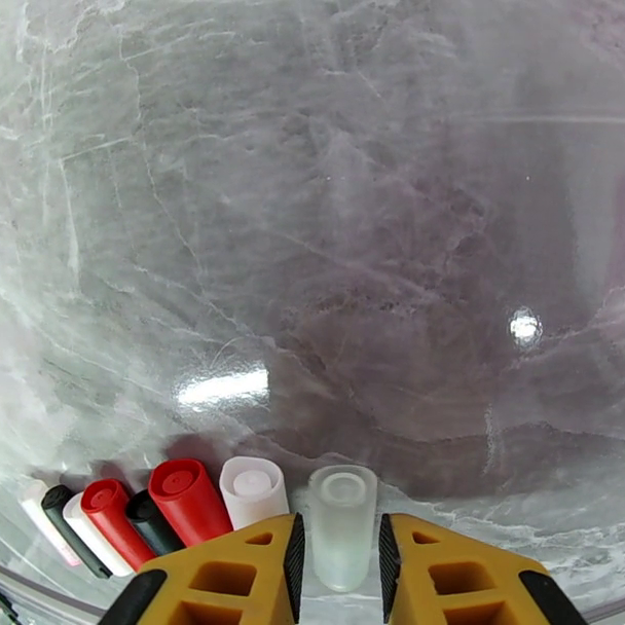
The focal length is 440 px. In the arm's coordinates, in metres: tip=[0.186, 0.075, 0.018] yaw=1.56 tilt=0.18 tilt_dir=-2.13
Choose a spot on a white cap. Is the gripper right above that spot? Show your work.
White cap: at (252, 482)
Where the gripper would land: (352, 519)
Error right in the image ≈ -0.023 m
Error up in the image ≈ 0.008 m
Image right, in the arm's axes = (cos(yaw), sin(yaw)) = (cos(1.56), sin(1.56)) = (0.011, 1.000)
Image up, in the arm's axes = (-sin(yaw), cos(yaw)) = (-1.000, 0.011)
Move = error right * image right + error up * image up = -0.023 * (0.011, 1.000) + 0.008 * (-1.000, 0.011) = (-0.008, -0.023) m
Goal = tip + move = (0.186, 0.075) + (-0.008, -0.023) = (0.178, 0.052) m
Distance to move = sqrt((-0.008)^2 + (-0.023)^2) = 0.024 m
Lined up (within 0.02 m)? 0.024 >= 0.02, so no
